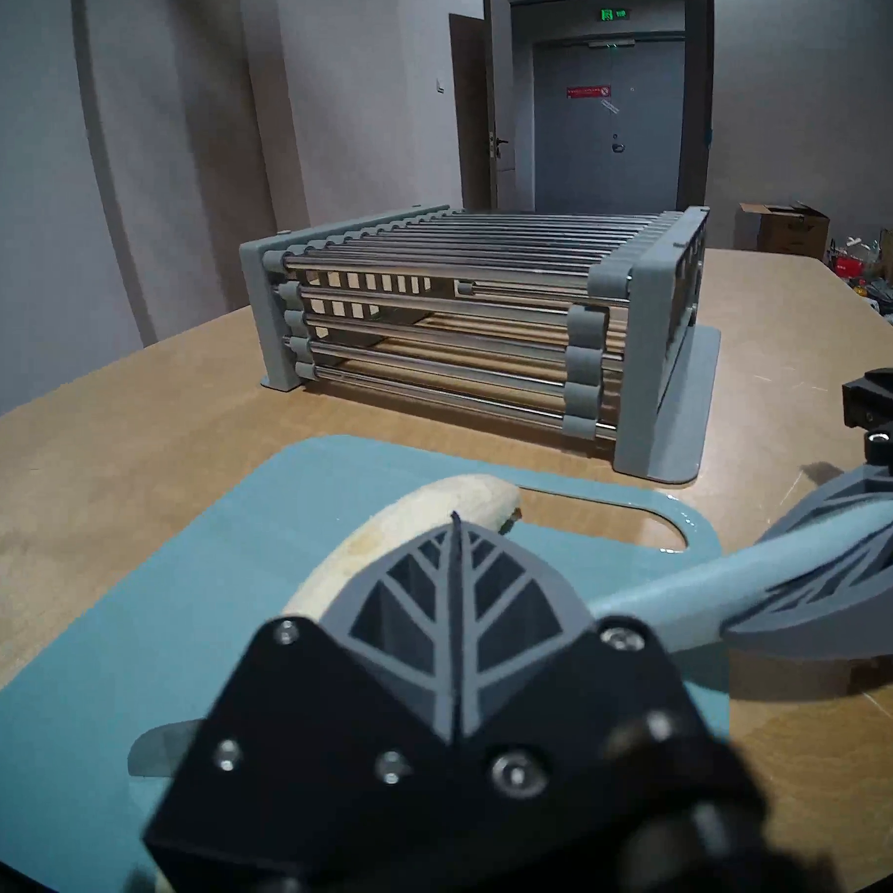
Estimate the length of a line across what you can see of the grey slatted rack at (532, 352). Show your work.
Real size ≈ 30.3 cm
Edges: (260, 341), (719, 345)
Size in pixels = sqrt((719 - 260)^2 + (345 - 341)^2) = 459 px
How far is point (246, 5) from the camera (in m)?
1.518
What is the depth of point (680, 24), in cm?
404.1
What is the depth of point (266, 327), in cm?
27.3
